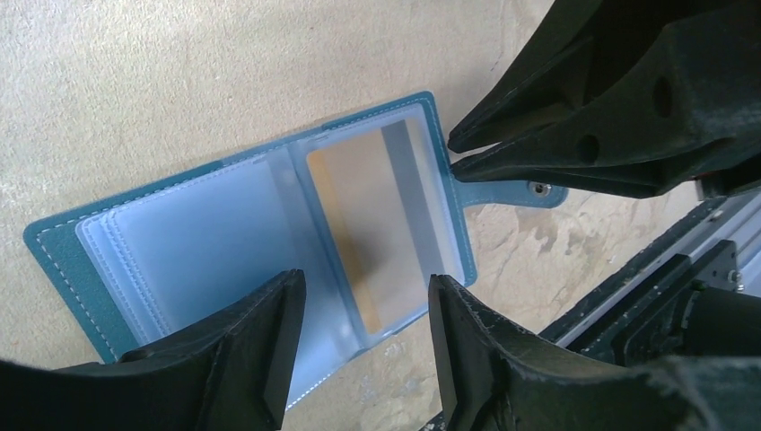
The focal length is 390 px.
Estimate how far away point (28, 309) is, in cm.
12.0
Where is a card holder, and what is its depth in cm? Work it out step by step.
Pixel: (336, 202)
Edge pixels: (270, 143), (345, 363)
Size in the image = √((345 - 270)² + (363 - 143)²) = 232 px
Real size ≈ 10.2 cm
Distance from the camera = focal length × real size / size in the image = 390 × 10.2 / 232 = 17.1 cm
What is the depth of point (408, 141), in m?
0.174
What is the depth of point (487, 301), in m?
0.225
